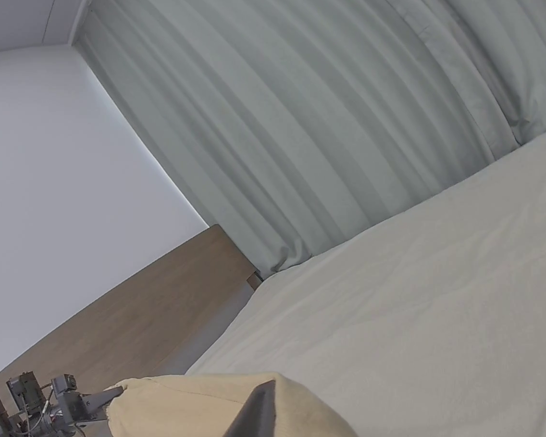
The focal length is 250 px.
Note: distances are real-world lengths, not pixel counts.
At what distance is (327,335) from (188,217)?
123.4 cm

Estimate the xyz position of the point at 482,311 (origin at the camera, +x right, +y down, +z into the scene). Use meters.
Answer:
(0.333, 0.136, 0.303)

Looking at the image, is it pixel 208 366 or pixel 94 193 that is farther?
pixel 94 193

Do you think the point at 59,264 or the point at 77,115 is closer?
the point at 59,264

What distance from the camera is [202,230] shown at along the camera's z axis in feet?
5.143

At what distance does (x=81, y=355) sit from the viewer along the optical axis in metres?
0.733

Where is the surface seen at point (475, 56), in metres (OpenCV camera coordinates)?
(0.729, -0.623, 0.680)

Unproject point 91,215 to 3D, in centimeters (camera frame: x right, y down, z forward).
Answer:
(-94.8, -4.3, 114.1)

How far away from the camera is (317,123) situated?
42.92 inches

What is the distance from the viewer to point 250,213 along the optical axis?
4.629 feet

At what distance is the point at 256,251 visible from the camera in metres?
1.459

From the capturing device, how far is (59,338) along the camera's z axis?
2.346ft

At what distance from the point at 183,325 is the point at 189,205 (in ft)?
2.596

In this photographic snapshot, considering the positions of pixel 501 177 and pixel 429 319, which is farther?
pixel 501 177

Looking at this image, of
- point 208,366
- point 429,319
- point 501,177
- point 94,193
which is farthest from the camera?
point 94,193

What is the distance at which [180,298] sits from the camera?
114.8 cm

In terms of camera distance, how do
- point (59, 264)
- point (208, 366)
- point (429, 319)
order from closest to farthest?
point (429, 319) → point (208, 366) → point (59, 264)

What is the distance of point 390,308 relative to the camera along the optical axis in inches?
19.16

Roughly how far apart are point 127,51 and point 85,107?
1.512 ft

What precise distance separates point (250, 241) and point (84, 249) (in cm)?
88.6

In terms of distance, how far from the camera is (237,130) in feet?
4.217

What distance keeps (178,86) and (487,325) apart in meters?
1.637

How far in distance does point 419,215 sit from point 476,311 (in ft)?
1.993
